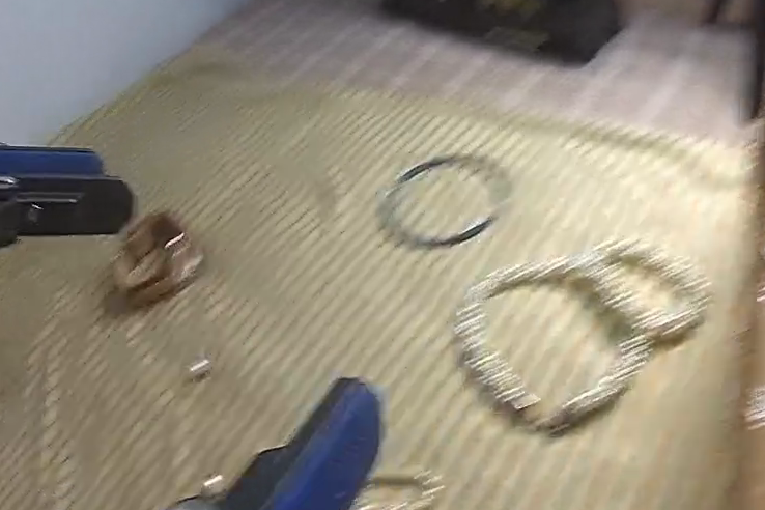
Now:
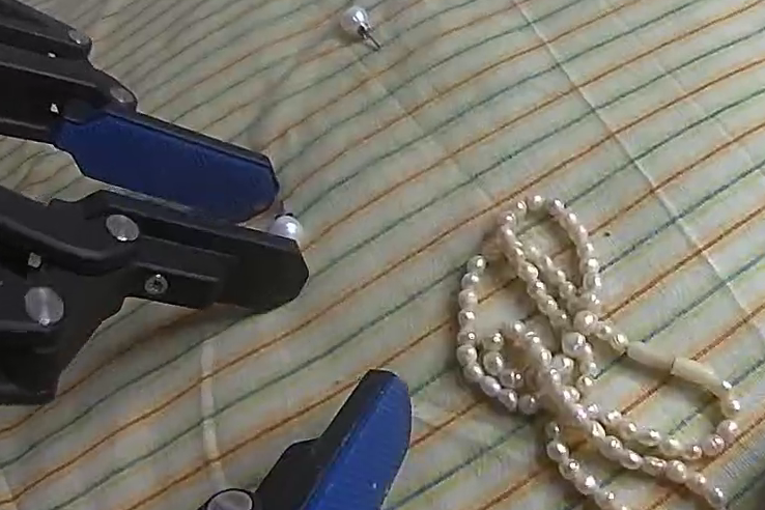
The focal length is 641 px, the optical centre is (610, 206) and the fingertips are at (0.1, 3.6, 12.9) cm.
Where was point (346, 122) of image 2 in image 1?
[216, 426]
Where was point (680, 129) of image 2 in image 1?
[365, 367]
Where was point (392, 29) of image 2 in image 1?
[219, 365]
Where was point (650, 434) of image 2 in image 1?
[398, 508]
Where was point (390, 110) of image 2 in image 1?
[233, 412]
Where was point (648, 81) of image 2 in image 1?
[345, 347]
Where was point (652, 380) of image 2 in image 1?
[391, 485]
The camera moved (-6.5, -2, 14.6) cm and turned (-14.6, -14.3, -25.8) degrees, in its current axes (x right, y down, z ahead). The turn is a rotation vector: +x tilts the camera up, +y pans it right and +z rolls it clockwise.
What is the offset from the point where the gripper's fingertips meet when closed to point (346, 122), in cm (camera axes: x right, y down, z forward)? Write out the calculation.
Same point in image 1: (216, 426)
Lens distortion: too large to triangulate
Depth: about 15.8 cm
Right of the camera: about -7.0 cm
Down from the camera: about -2.2 cm
From the fingertips = (right, down, depth) - fingertips = (-7.0, -2.2, 15.8) - (0.1, 3.6, 12.9) = (-7.1, -5.8, 2.9) cm
Between the fingers? no
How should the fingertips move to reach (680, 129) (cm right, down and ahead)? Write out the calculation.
Same point in image 1: (365, 367)
Lens distortion: too large to triangulate
Depth: about 16.0 cm
Right of the camera = (x - centre x) * depth / focal length = (680 - 610) * 16.0 / 641 = 1.7 cm
Down from the camera = (y - centre y) * depth / focal length = (129 - 206) * 16.0 / 641 = -1.9 cm
From the fingertips = (right, down, depth) - fingertips = (1.7, -1.9, 16.0) - (0.1, 3.6, 12.9) = (1.6, -5.5, 3.1) cm
Between the fingers? no
